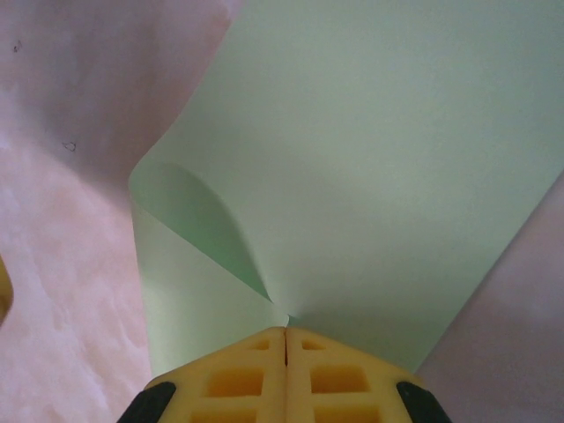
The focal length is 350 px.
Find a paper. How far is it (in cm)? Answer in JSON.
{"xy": [367, 145], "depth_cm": 9.1}
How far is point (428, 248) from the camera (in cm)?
8.4
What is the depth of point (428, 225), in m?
0.09
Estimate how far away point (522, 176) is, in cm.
7.8
